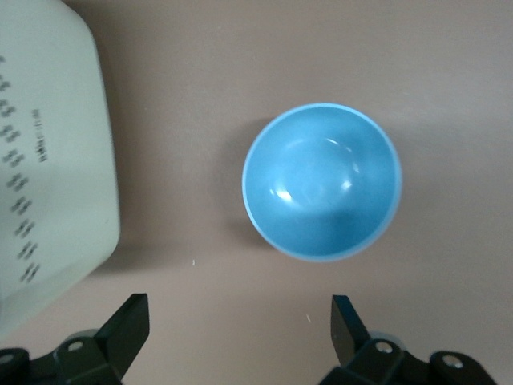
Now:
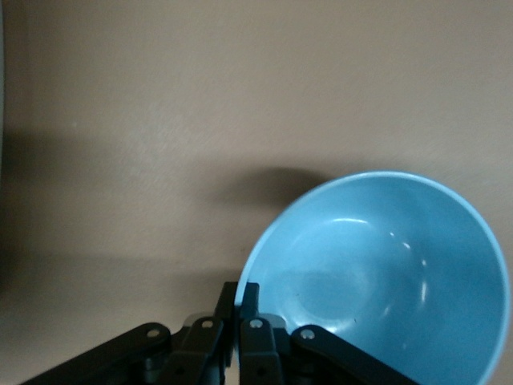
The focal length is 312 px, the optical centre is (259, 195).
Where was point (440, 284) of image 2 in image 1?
[375, 157]
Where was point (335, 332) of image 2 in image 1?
[322, 202]
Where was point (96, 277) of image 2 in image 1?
[176, 196]
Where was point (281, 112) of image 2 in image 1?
[265, 76]
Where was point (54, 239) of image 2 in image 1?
[148, 178]
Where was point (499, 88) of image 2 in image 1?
[399, 32]
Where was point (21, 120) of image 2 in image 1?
[117, 112]
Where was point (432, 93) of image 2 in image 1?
[356, 44]
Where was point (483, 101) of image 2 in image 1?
[390, 42]
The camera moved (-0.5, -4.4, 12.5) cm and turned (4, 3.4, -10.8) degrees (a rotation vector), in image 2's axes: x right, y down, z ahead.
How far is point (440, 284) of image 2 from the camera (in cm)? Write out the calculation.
Same point in image 1: (375, 157)
Lens distortion: small
Without the rotation = (375, 157) rotated by (-4, -3.4, 10.8) degrees = (357, 199)
Shift in y = 199 - 284 = -85 px
Pixels from centre = 199 - 195 = 4 px
Depth = (focal length · move down - pixels from centre · move ahead) / shift = (312 · (-4.4) - 4 · 12.5) / (-85) = (-1372.8 - 50) / (-85) = -1422.8 / (-85) = 16.7 cm
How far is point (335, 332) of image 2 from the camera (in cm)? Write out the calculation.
Same point in image 1: (322, 202)
Lens distortion: small
Without the rotation = (322, 202) rotated by (-4, -3.4, 10.8) degrees = (299, 233)
Shift in y = 233 - 332 = -99 px
Pixels from centre = 233 - 195 = 38 px
Depth = (focal length · move down - pixels from centre · move ahead) / shift = (312 · (-4.4) - 38 · 12.5) / (-99) = (-1372.8 - 475) / (-99) = -1847.8 / (-99) = 18.7 cm
